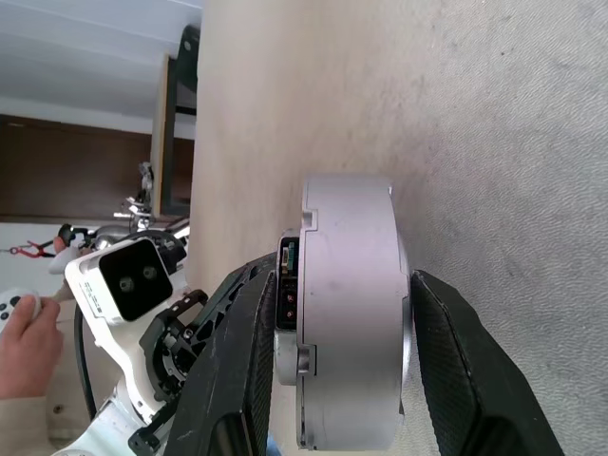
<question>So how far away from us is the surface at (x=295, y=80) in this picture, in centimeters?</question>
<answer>~25.2 cm</answer>
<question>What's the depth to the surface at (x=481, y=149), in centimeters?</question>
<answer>~12.1 cm</answer>
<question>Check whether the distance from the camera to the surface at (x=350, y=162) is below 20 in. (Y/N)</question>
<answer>Y</answer>
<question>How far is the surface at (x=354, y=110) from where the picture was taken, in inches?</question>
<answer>~7.3 in</answer>
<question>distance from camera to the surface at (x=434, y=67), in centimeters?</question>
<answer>~14.0 cm</answer>
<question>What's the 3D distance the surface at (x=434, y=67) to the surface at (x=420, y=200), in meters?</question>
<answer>~0.050 m</answer>
